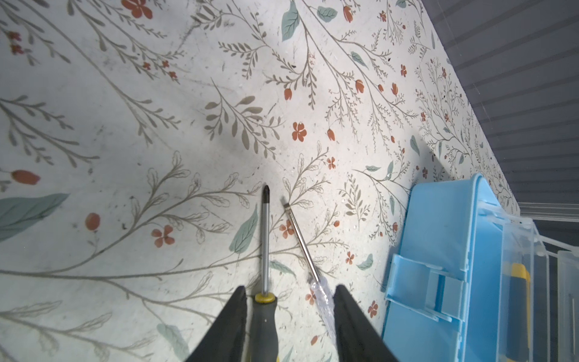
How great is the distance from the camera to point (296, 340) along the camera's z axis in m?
0.169

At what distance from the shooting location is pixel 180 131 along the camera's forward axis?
12.9cm

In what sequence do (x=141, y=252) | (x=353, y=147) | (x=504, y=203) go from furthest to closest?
(x=504, y=203) > (x=353, y=147) > (x=141, y=252)

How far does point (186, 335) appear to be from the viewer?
12.6cm

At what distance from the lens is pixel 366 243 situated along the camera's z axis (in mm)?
224

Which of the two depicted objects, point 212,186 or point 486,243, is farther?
point 486,243

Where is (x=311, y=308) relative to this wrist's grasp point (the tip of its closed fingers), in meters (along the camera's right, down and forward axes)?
(0.020, 0.054, 0.085)

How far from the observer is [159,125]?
4.85 inches

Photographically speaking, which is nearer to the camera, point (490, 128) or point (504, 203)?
point (490, 128)

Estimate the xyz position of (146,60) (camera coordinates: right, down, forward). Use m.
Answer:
(-0.085, -0.068, 0.121)

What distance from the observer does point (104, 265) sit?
10.7 cm

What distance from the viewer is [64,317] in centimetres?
9.8

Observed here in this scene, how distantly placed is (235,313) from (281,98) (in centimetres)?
14.8

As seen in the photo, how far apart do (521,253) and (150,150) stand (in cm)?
43.2

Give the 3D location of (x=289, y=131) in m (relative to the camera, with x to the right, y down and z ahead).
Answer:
(0.000, -0.040, 0.176)

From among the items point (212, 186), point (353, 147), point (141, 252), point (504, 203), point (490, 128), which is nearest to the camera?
point (141, 252)

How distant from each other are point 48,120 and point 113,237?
61mm

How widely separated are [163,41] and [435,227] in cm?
29.7

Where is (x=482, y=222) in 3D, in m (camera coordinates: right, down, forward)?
(0.270, 0.054, 0.284)

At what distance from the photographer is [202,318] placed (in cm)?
13.1

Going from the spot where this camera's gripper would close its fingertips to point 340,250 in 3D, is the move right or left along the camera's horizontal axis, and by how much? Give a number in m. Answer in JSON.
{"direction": "right", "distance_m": 0.050}

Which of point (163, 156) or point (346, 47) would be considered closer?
point (163, 156)

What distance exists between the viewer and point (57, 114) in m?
0.100

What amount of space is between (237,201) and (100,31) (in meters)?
0.117

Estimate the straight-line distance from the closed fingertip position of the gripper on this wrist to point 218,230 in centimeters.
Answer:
6.8

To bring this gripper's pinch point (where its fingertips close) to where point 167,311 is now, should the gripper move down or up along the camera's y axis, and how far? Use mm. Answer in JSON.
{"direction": "down", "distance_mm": 21}

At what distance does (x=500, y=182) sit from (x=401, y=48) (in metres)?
0.511
